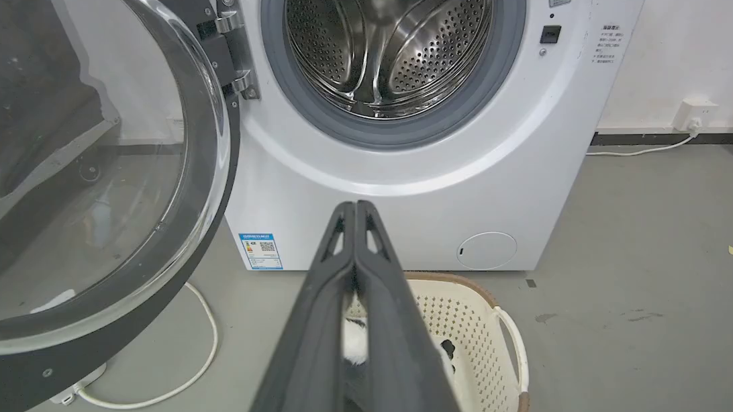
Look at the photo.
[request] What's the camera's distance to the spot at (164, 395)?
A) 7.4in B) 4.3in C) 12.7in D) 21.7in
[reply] D
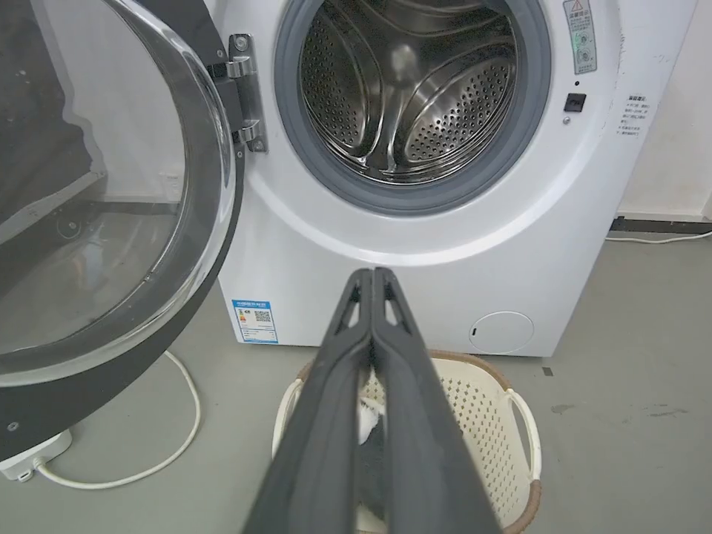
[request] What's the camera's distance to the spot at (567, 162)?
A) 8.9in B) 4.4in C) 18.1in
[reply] C
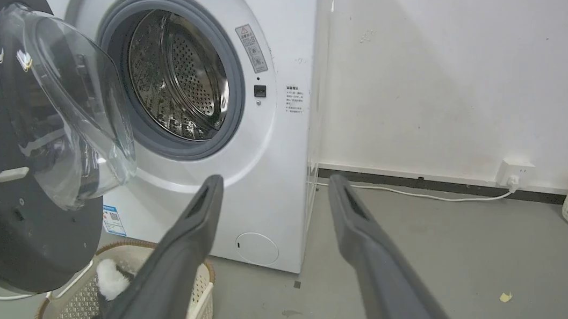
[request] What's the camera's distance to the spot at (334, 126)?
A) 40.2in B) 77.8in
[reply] A
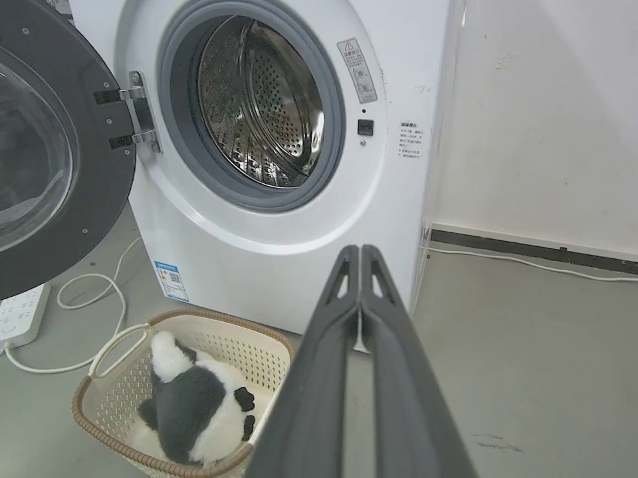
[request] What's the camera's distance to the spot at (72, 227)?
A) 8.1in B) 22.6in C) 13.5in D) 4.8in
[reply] B
